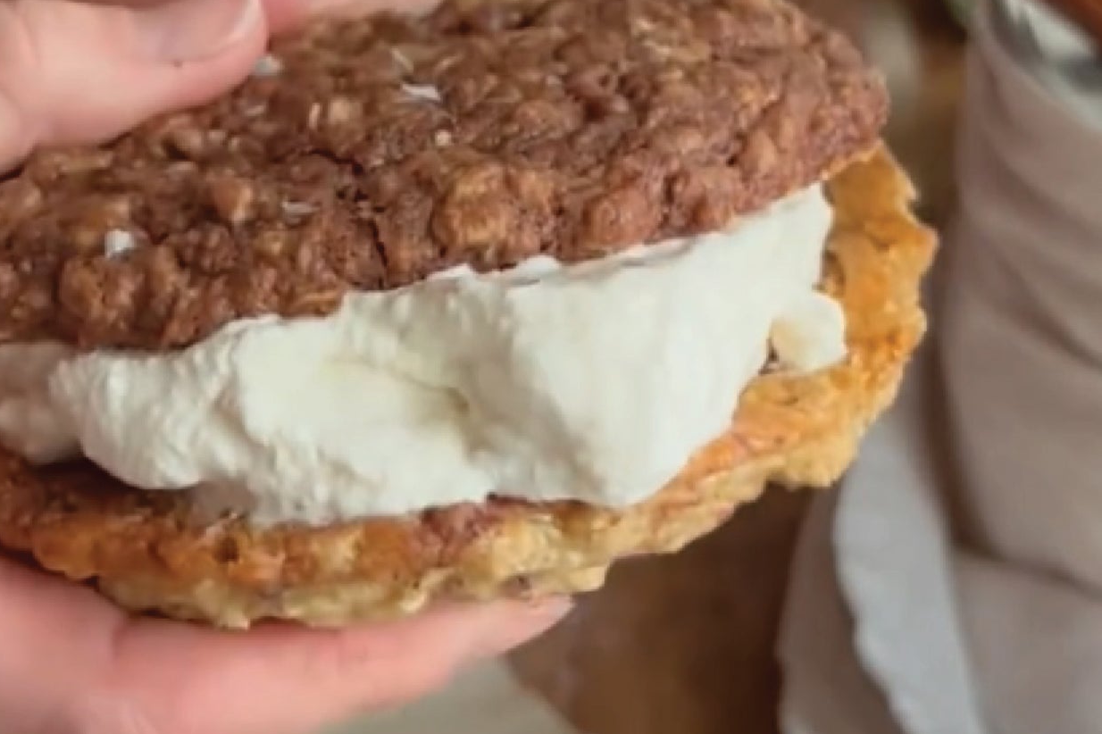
Input: Looking at this picture, how long is the whipped cream filling (cm)?
Output: About 8.8 cm
Input: Give me the depth of the cookie sandwich. (in cm)
Output: About 34.8 cm
